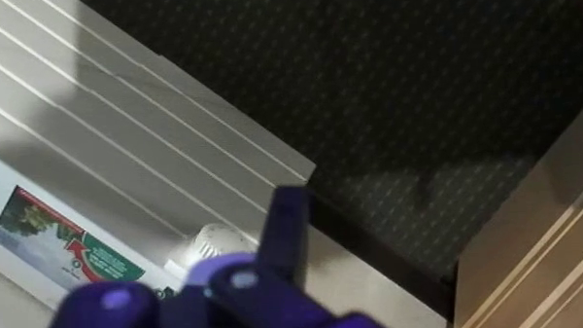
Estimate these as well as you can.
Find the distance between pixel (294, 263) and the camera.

128mm

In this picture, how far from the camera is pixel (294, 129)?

1369mm

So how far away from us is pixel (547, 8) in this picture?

1162mm

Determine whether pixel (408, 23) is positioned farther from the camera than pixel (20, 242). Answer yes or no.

yes

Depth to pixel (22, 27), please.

1052mm

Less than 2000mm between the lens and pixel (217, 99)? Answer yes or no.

yes

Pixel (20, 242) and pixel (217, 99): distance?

488mm

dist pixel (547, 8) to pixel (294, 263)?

1157mm

